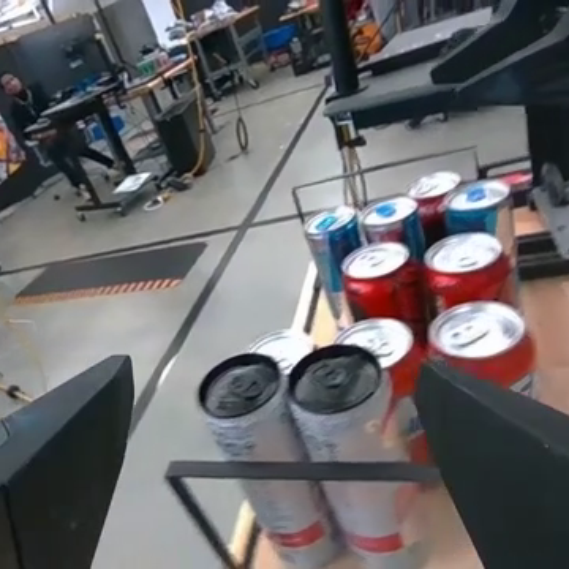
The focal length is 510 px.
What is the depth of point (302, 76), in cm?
610.6
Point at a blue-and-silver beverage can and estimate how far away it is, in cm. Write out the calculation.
Location: (391, 218)
Opposite edges: (362, 228), (422, 228)
Span in pixels = 422 − 362 = 60 px
Real span ≈ 5.4 cm
Depth = focal length × real span / span in pixels = 510 × 5.4 / 60 = 45.9 cm
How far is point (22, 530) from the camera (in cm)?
6.2
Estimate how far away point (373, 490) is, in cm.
29.0
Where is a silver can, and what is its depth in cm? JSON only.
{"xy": [339, 386], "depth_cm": 28.1}
